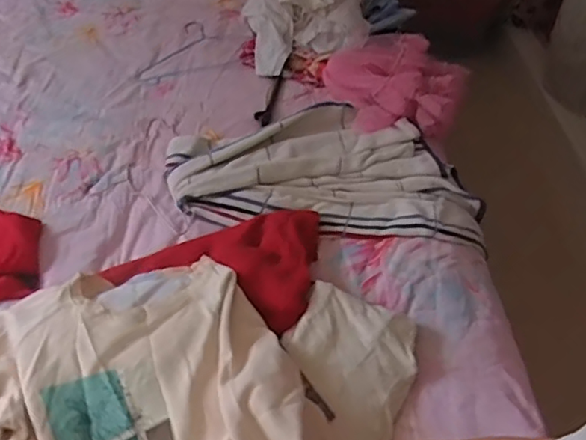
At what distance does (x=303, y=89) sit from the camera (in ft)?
4.537

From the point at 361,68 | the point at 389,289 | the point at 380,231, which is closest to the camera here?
the point at 389,289

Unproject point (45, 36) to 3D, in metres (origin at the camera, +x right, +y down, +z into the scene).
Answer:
(-0.643, -0.477, 1.473)

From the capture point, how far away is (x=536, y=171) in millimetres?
2018

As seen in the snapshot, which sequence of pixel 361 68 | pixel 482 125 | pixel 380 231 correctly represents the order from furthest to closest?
1. pixel 482 125
2. pixel 361 68
3. pixel 380 231

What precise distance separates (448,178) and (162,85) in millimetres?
714

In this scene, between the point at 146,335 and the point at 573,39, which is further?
the point at 573,39

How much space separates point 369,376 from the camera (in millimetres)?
860

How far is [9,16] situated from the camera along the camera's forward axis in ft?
4.973

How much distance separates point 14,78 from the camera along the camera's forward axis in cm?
137.2

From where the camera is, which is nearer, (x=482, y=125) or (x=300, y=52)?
(x=300, y=52)

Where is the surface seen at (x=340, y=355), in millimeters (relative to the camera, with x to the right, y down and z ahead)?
(73, 207, 871)

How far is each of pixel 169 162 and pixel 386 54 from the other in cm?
53.9

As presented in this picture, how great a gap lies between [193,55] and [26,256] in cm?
70.2

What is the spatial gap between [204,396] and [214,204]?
16.39 inches

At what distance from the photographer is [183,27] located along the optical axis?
1538 mm

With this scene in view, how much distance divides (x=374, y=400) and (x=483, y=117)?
1.723 m

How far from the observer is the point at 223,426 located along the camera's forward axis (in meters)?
0.775

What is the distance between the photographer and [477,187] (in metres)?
2.271

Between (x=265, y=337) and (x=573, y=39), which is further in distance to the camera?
(x=573, y=39)

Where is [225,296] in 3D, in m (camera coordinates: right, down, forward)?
(-0.105, 0.119, 0.883)

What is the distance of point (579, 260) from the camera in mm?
1827

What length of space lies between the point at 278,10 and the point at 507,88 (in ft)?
4.115
